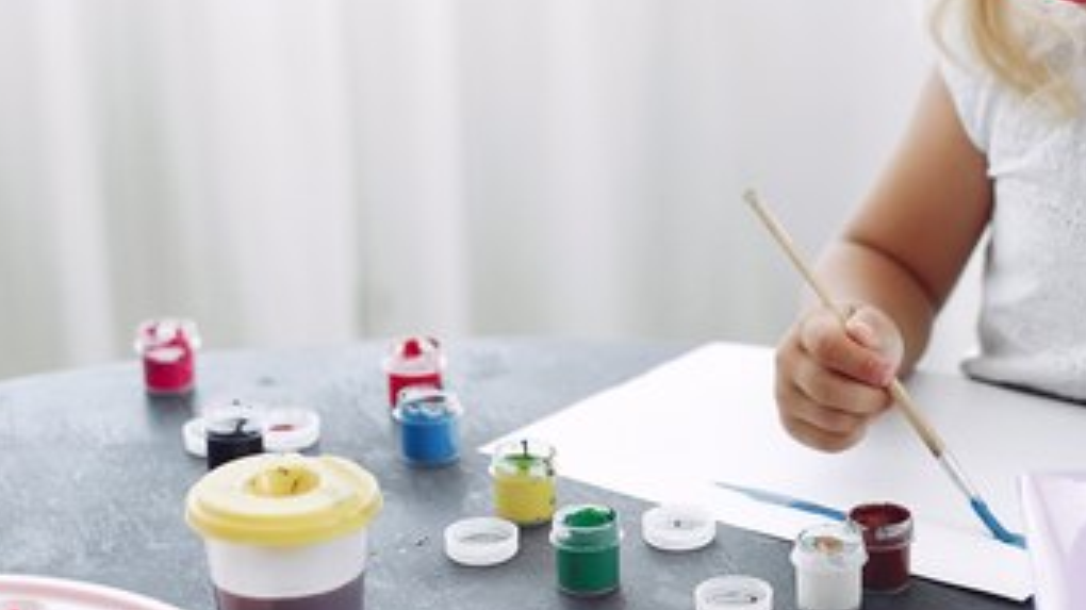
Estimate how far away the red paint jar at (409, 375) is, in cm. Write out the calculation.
Edge pixels: (437, 339), (390, 410)
Physical span ~ 4.6 cm
Apparent span = sqrt((437 - 390)**2 + (410 - 339)**2) = 85 px
Focal length ~ 1990 px
Distance = focal length * physical span / apparent span = 1990 * 4.6 / 85 = 107.7 cm
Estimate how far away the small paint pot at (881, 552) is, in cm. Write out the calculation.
Edge pixels: (881, 501), (881, 592)
Physical span ~ 3.9 cm
Apparent span = 592 - 501 = 91 px
Distance = focal length * physical span / apparent span = 1990 * 3.9 / 91 = 85.3 cm
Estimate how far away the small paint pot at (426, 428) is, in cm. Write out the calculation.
Edge pixels: (426, 387), (426, 468)
Physical span ~ 4.0 cm
Apparent span = 468 - 387 = 81 px
Distance = focal length * physical span / apparent span = 1990 * 4.0 / 81 = 98.3 cm
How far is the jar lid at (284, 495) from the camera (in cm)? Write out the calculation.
Edge pixels: (186, 497), (383, 501)
Physical span ~ 7.9 cm
Apparent span = sqrt((383 - 186)**2 + (501 - 497)**2) = 197 px
Distance = focal length * physical span / apparent span = 1990 * 7.9 / 197 = 79.8 cm
